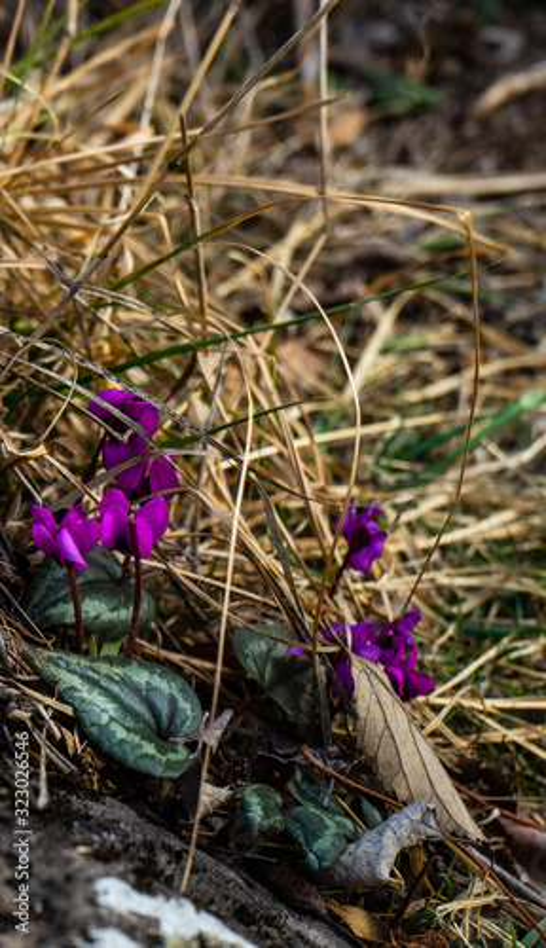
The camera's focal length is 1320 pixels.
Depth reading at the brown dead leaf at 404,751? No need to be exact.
35 cm.
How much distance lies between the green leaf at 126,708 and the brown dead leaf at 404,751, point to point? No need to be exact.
8 cm.
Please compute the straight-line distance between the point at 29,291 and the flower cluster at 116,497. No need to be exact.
14 cm.
